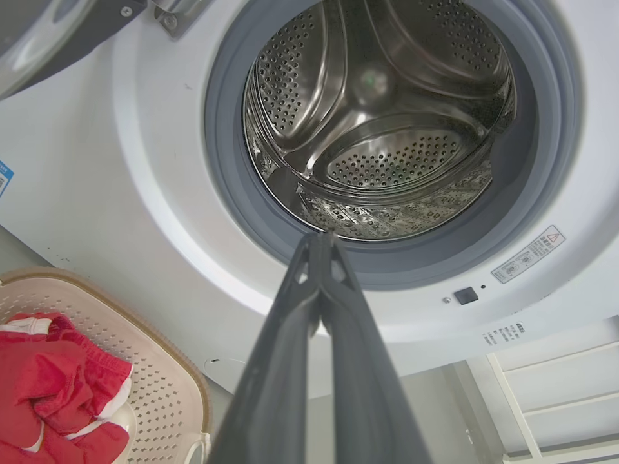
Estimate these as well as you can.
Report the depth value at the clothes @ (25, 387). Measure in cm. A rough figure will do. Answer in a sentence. From the viewpoint of this photo, the clothes @ (25, 387) is 30 centimetres away.
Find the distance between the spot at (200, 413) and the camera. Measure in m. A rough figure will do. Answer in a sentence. The estimated depth of the spot at (200, 413) from the camera is 0.43 metres.
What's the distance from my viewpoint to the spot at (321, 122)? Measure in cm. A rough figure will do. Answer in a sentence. The distance between the lens and the spot at (321, 122) is 69 centimetres.
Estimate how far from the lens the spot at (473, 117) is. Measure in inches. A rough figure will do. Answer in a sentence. The distance from the camera to the spot at (473, 117) is 25 inches.
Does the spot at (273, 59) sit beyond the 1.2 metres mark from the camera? No.
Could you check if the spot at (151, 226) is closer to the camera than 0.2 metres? No.
